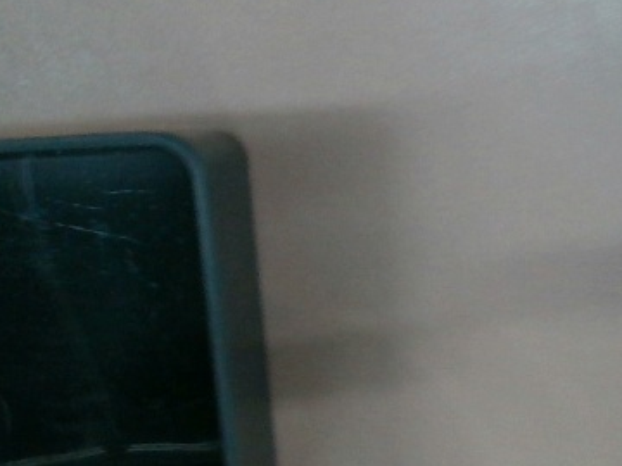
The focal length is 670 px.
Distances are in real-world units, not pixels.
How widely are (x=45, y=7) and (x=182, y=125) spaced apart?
0.234 feet

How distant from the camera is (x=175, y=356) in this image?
0.299 m

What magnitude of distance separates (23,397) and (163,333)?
7.4 centimetres

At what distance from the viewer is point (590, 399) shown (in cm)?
29.8

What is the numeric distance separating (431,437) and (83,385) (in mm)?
162

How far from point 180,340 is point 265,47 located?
0.131m

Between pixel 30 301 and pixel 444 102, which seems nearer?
pixel 444 102

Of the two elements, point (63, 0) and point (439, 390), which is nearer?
point (63, 0)

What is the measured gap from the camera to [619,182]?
273 millimetres

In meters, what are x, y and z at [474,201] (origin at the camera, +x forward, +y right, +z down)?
(0.284, 0.070, -0.014)

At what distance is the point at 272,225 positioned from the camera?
296 millimetres

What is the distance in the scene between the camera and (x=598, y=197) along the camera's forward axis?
27.6cm

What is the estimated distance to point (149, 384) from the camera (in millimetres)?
303

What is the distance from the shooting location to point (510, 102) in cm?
27.2

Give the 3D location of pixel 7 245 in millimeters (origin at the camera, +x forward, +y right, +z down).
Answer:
(296, -129, 6)

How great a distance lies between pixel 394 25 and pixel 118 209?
0.450 ft

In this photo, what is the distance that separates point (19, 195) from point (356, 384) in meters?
0.169

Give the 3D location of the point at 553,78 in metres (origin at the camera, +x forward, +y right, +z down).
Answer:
(0.267, 0.099, -0.063)

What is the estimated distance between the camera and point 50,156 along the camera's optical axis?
286 millimetres

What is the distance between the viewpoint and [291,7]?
0.274 metres
